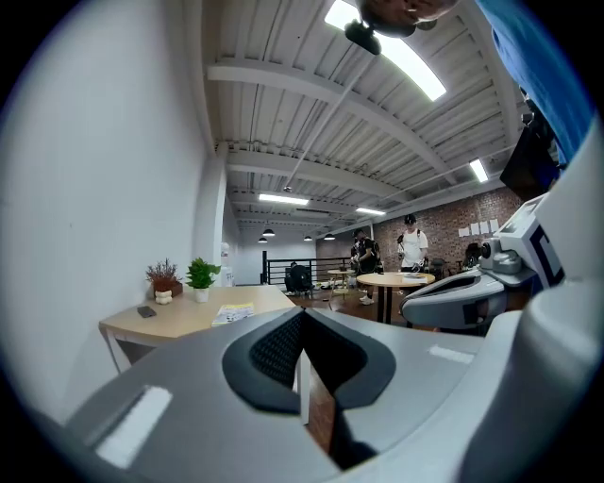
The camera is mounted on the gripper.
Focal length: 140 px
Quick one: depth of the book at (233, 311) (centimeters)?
66 centimetres
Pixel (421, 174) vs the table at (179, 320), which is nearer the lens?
the table at (179, 320)
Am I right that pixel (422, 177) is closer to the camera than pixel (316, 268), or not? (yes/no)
yes
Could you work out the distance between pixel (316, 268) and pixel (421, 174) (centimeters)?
434 centimetres
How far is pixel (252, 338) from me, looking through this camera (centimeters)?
6 centimetres
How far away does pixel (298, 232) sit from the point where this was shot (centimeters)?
560 centimetres
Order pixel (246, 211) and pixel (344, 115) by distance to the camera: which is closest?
pixel (344, 115)
